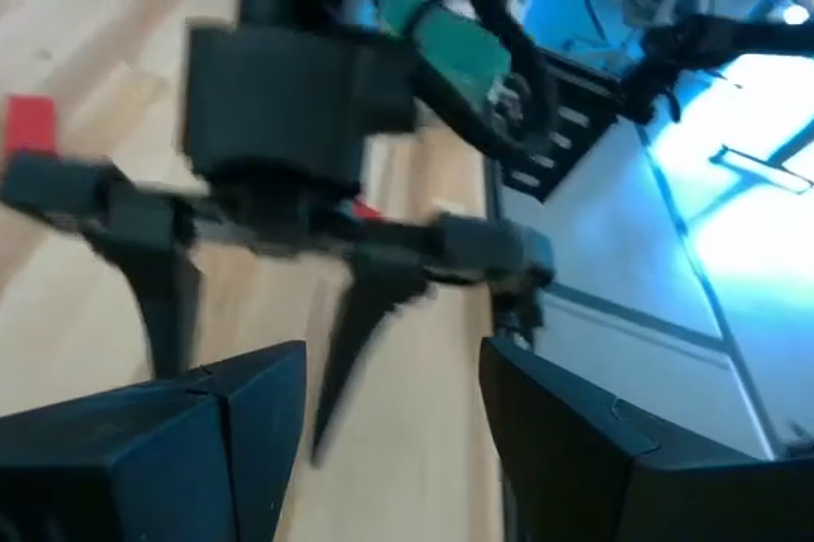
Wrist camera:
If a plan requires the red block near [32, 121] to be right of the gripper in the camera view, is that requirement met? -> no
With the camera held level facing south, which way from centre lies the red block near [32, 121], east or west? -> east
